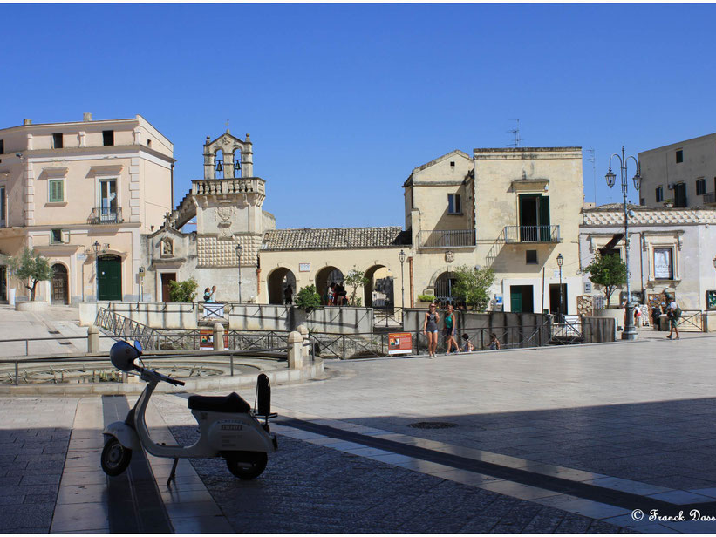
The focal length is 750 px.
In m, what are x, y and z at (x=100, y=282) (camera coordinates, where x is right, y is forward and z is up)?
(-13.71, 39.88, -0.77)

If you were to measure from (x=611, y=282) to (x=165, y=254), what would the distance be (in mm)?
22595

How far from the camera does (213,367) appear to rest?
1794 cm

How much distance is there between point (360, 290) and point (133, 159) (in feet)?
45.9

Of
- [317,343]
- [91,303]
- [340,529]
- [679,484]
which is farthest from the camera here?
[91,303]

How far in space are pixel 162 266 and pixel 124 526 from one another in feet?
116

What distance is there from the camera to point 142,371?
663 centimetres

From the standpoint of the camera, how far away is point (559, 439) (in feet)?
28.5

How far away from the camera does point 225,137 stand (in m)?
40.6

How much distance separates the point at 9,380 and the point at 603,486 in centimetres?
1338

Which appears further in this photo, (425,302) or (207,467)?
(425,302)

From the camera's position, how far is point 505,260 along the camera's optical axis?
129 feet

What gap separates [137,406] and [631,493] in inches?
171

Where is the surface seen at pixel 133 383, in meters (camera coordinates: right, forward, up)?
(-4.18, 13.94, -2.14)

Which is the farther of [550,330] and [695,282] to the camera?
[695,282]

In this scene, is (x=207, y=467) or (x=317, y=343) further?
(x=317, y=343)

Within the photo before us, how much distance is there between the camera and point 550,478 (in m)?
6.81

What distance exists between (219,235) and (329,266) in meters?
6.10

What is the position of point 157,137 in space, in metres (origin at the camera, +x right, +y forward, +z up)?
(-11.62, 43.35, 7.60)

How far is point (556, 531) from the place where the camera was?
206 inches

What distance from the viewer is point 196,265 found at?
131 feet

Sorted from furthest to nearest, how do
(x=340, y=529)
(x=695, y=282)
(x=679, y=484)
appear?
(x=695, y=282)
(x=679, y=484)
(x=340, y=529)

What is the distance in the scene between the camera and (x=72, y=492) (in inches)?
256
